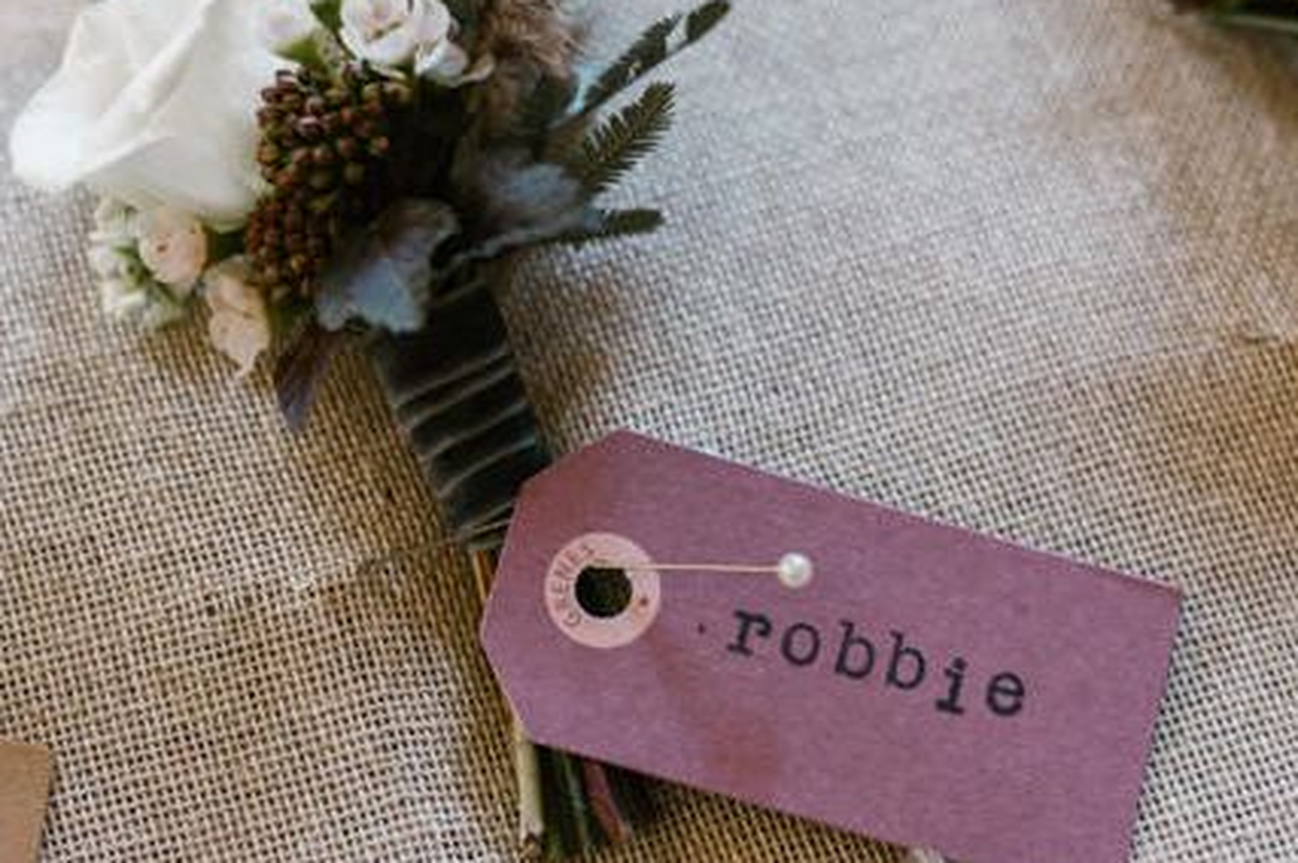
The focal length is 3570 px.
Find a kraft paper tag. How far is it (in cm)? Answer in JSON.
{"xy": [840, 660], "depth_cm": 42.1}
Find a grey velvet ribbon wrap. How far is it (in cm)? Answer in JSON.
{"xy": [463, 408], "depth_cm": 42.1}
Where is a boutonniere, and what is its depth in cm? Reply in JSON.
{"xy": [360, 123], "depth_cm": 40.2}
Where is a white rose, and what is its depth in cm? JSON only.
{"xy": [159, 89], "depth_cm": 39.7}
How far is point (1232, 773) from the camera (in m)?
0.421
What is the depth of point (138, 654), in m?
0.423
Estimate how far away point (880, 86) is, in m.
0.462
